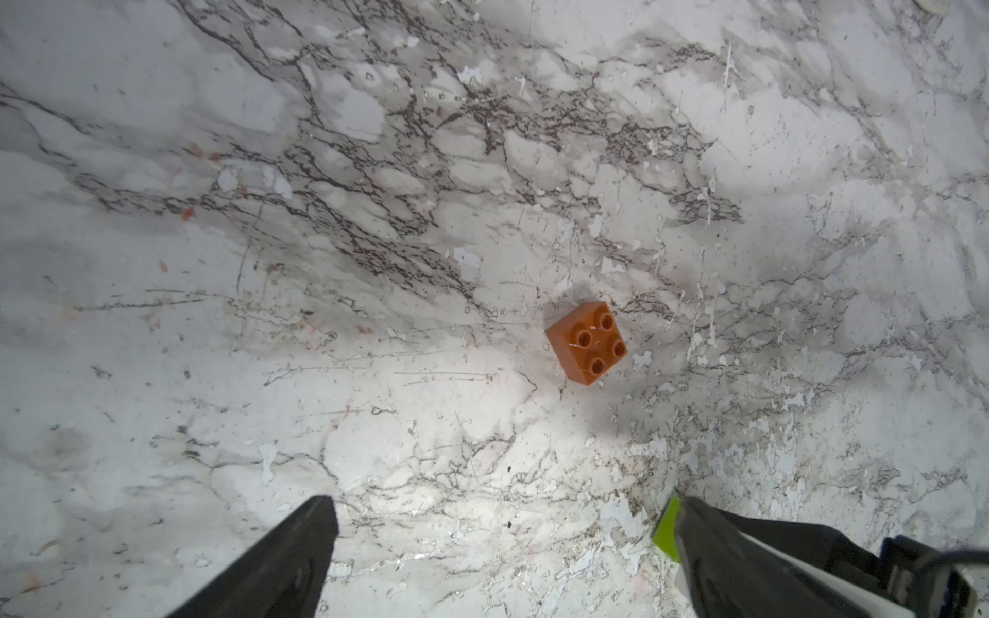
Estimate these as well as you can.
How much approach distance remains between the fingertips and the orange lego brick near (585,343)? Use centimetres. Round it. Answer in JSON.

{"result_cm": 9}

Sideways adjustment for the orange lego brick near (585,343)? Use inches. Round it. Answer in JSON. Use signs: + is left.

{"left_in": -2}

